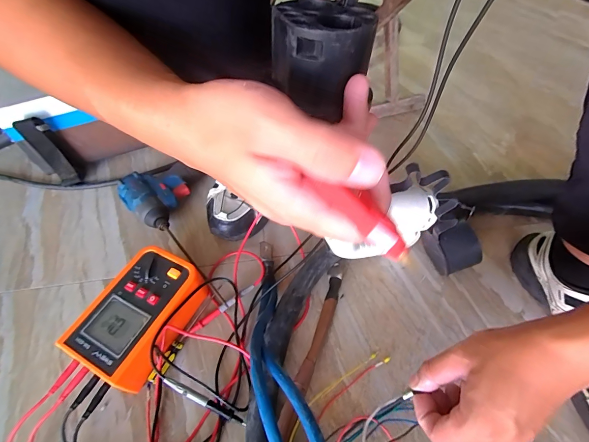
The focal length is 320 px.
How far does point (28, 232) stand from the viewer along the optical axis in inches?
22.29

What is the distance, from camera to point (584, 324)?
0.707ft

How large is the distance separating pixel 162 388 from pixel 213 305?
116 mm

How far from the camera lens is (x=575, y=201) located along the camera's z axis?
28.4cm

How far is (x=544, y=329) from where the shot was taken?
0.235 meters

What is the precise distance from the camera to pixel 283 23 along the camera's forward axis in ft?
0.589

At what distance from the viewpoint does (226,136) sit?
0.489 feet

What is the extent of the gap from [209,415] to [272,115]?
367 millimetres

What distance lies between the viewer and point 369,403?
1.194 feet

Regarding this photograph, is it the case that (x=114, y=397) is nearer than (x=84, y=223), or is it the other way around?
(x=114, y=397)

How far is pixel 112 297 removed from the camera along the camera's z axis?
16.00 inches

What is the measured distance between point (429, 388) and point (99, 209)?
1.957ft

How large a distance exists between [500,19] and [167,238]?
1018mm

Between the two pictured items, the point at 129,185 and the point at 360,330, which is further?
the point at 129,185

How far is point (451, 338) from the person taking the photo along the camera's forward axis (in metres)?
0.400

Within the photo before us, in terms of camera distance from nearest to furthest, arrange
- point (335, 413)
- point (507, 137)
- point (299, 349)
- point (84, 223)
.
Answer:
1. point (335, 413)
2. point (299, 349)
3. point (84, 223)
4. point (507, 137)

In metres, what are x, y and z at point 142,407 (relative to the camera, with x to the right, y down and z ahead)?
(-0.183, 0.224, 0.380)

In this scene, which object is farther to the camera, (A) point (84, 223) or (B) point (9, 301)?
(A) point (84, 223)

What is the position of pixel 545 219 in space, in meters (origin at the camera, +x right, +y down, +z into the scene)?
(0.386, -0.002, 0.486)

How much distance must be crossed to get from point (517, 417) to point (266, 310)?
0.264m

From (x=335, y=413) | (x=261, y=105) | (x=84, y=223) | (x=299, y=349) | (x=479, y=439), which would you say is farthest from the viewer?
(x=84, y=223)

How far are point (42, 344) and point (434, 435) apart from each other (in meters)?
0.496

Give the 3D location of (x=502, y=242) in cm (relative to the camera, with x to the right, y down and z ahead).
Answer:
(32.1, 3.3, 48.8)
